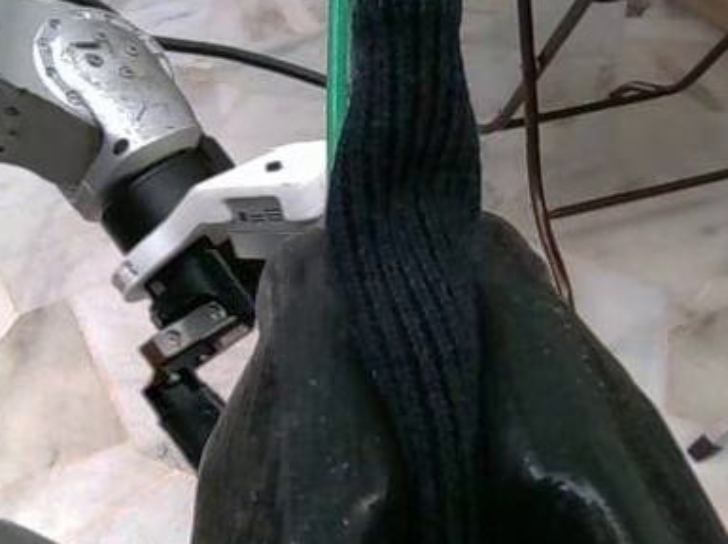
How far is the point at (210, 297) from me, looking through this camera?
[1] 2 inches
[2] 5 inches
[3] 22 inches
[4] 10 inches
[4]
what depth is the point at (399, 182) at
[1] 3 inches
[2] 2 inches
[1]
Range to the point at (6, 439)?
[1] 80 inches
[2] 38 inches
[2]
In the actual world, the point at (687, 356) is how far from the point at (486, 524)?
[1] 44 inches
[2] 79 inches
[1]
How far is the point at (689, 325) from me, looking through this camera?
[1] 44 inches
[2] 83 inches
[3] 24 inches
[1]
